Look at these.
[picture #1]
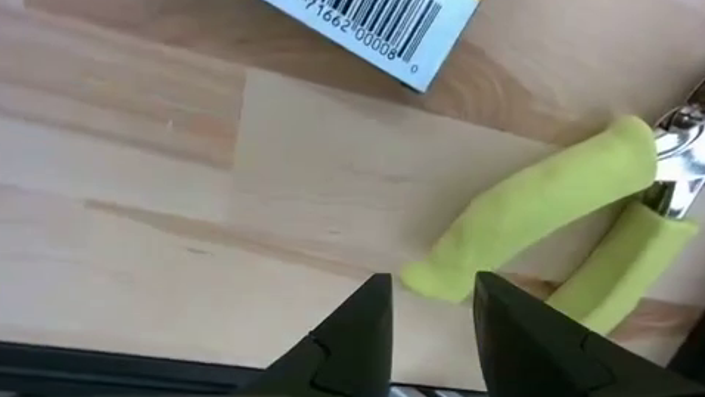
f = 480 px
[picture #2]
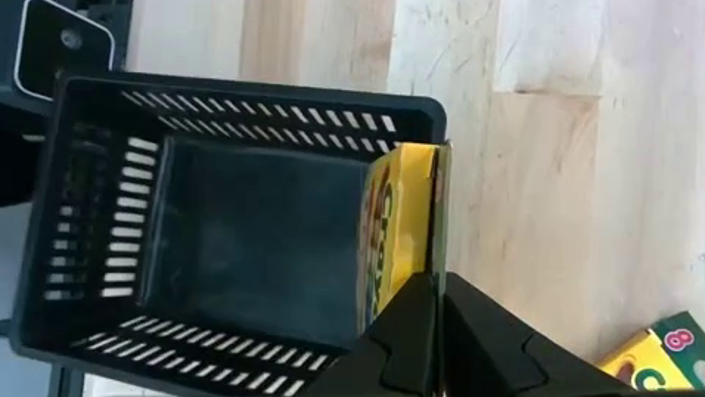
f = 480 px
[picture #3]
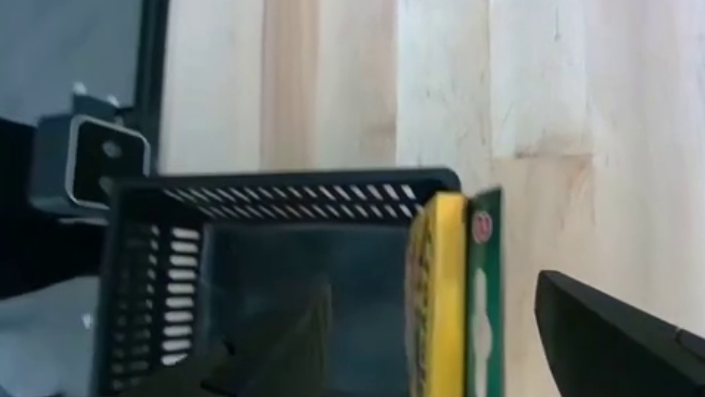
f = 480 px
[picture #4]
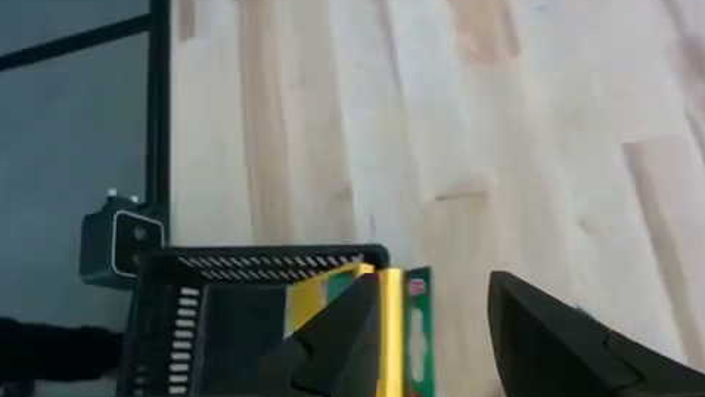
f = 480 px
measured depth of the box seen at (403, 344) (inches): 9
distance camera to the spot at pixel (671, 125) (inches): 11
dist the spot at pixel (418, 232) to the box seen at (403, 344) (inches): 4
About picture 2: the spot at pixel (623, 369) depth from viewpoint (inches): 7
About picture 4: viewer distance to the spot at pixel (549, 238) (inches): 11
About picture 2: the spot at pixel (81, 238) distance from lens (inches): 8
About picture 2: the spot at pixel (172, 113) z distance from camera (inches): 8
